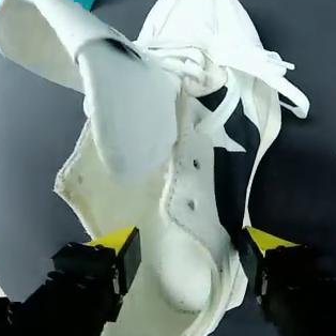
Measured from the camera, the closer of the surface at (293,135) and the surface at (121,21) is the surface at (293,135).
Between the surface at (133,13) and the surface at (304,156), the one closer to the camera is the surface at (304,156).
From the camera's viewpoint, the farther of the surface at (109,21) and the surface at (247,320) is the surface at (109,21).
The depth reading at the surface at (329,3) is 5.0 inches.
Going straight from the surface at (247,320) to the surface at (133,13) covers 14.0 inches.
